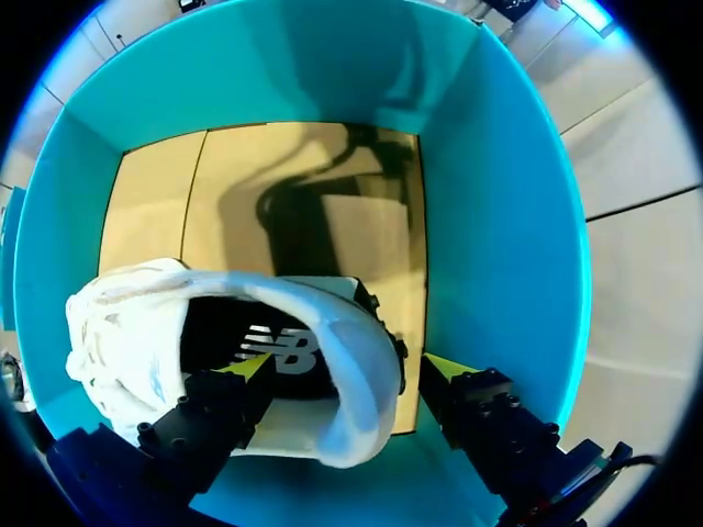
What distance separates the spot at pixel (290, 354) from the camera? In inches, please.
about 5.0 inches
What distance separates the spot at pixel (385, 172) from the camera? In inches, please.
about 7.4 inches
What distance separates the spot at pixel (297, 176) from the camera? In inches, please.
about 7.1 inches
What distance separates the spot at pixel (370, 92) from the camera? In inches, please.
about 5.8 inches
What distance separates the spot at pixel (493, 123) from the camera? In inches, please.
about 3.5 inches
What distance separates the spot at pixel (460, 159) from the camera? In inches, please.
about 5.0 inches
